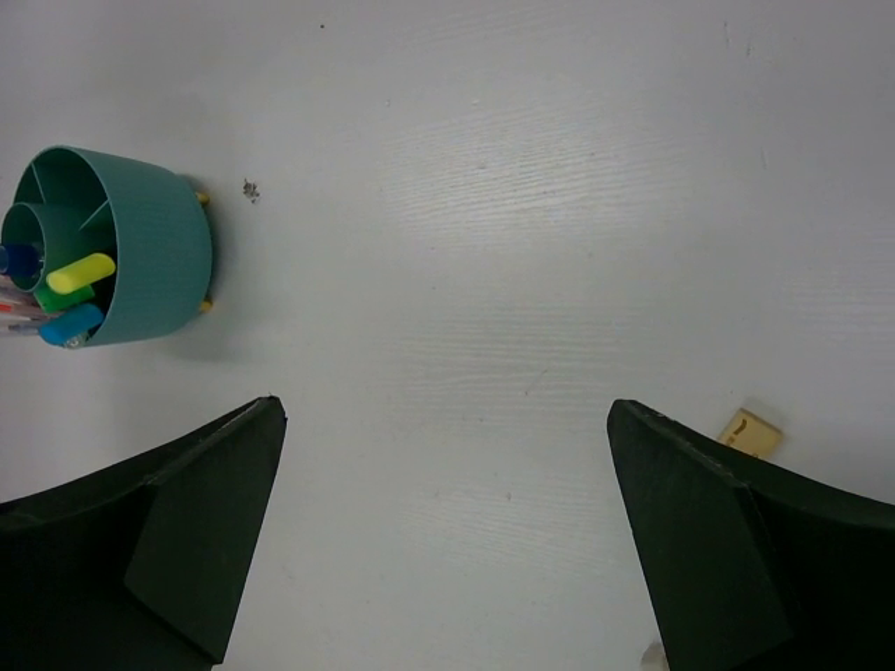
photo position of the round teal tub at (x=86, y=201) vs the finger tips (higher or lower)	higher
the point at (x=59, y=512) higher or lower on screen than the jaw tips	lower
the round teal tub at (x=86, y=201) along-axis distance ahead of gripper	27.6 centimeters
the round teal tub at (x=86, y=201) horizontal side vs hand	left
